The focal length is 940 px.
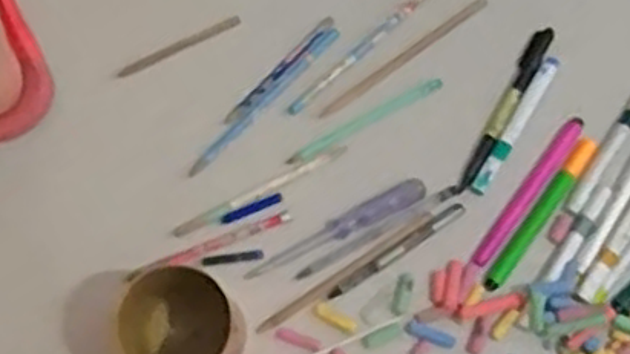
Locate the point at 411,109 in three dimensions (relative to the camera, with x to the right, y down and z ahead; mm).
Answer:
(77, -54, 753)

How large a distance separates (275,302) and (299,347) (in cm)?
3.8

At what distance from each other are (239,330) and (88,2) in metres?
0.311

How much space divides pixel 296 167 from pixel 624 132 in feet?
0.851

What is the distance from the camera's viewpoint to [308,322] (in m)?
0.713

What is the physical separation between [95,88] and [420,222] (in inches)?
11.15

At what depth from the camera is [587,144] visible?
74.0cm

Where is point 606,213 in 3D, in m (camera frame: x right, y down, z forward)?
(0.222, 0.028, 0.723)

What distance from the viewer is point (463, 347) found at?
70.8 centimetres

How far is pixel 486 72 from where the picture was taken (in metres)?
0.756

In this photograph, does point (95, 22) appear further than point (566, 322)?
Yes

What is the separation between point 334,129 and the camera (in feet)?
2.458

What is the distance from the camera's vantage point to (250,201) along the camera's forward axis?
734 mm

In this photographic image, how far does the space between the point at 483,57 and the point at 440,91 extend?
4.6 centimetres

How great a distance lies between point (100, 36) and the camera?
78.0 cm

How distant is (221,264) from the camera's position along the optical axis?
72.7 centimetres

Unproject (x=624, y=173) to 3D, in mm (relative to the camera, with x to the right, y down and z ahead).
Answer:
(239, -3, 731)

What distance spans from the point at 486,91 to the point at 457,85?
0.077 ft

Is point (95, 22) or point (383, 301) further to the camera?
point (95, 22)

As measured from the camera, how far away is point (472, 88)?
2.477 ft
